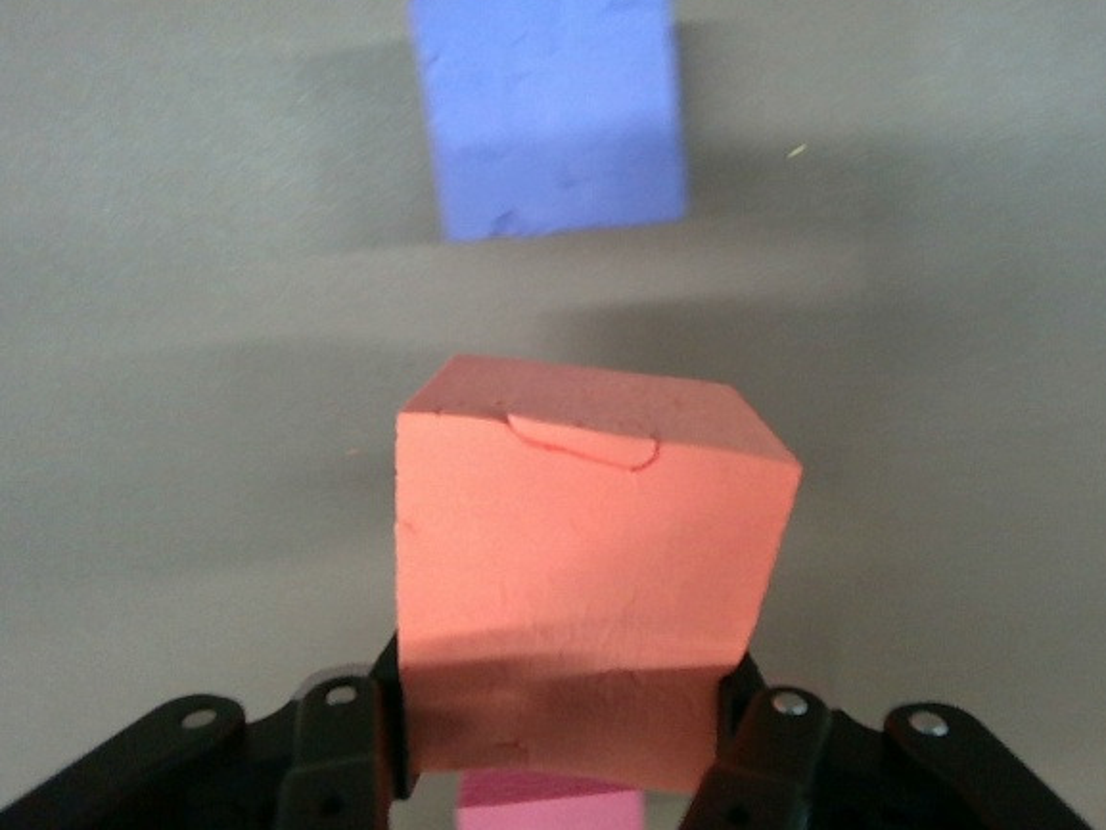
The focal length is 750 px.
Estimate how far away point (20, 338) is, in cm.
23.8
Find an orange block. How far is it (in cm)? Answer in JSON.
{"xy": [595, 514], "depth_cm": 11.6}
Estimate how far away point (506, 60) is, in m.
0.177
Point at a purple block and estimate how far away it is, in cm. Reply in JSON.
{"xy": [547, 73], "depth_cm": 17.9}
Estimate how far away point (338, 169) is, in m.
0.234
